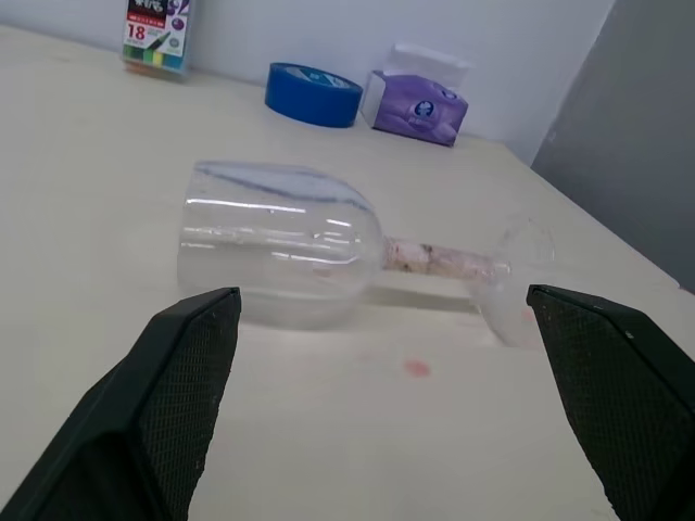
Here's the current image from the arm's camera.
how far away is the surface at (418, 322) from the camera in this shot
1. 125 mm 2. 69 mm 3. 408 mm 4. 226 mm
4
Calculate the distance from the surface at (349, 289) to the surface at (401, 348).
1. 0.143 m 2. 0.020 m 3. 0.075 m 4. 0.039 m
4
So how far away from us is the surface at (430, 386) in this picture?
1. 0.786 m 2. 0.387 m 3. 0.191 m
3
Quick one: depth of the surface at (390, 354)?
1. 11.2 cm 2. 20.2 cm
2
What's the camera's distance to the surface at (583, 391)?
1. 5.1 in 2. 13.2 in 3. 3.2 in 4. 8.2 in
3
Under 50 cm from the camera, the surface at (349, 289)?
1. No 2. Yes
2
